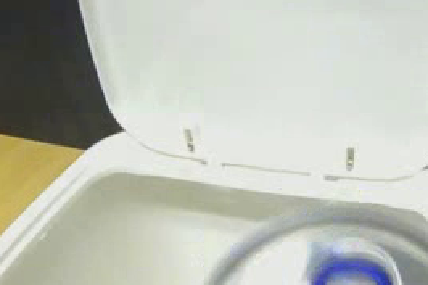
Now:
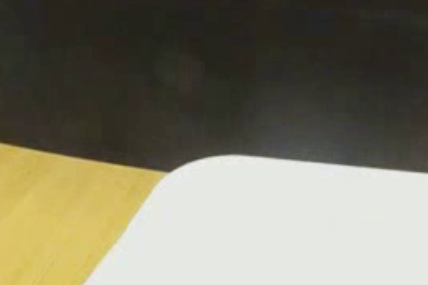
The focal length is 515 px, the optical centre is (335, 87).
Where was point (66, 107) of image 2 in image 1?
[64, 98]
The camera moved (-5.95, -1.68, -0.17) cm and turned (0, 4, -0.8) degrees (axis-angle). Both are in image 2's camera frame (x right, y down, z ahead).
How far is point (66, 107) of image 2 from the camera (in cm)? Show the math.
Same point in image 1: (64, 98)
Lens distortion: too large to triangulate
Estimated depth ≈ 59.3 cm
